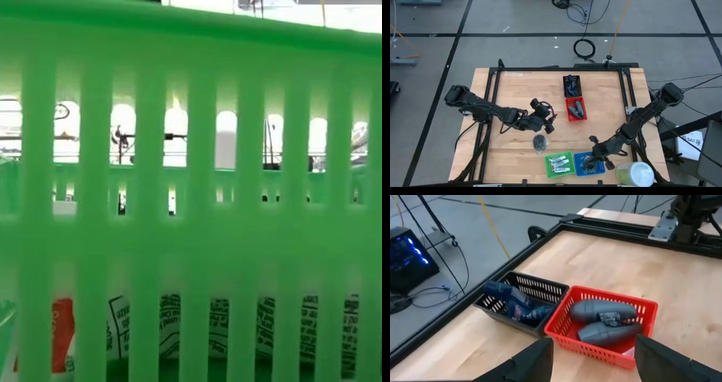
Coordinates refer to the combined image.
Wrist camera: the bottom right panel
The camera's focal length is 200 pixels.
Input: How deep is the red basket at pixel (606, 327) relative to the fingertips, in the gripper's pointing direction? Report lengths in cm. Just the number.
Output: 18.4
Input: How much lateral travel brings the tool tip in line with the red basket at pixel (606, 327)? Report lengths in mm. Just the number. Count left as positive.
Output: -40
